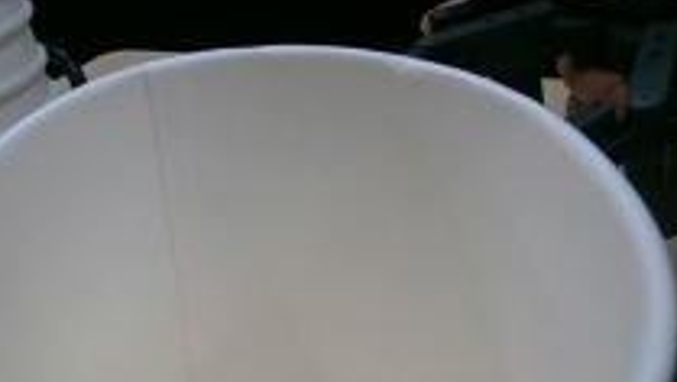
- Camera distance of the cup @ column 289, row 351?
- 12.7 centimetres.
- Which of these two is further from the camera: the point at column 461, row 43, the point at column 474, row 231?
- The point at column 461, row 43.
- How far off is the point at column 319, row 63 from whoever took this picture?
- 9.9 centimetres.
